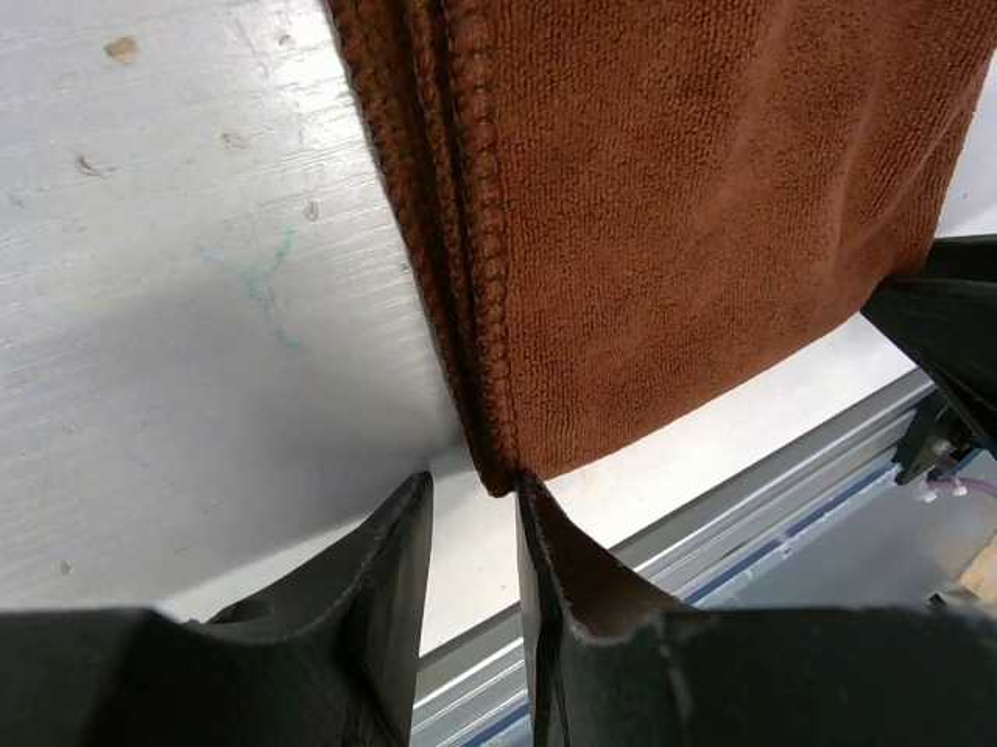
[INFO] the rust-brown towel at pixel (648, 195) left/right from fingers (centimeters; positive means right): 3.6
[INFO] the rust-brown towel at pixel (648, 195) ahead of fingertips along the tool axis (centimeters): 2.7
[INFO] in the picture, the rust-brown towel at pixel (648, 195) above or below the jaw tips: above
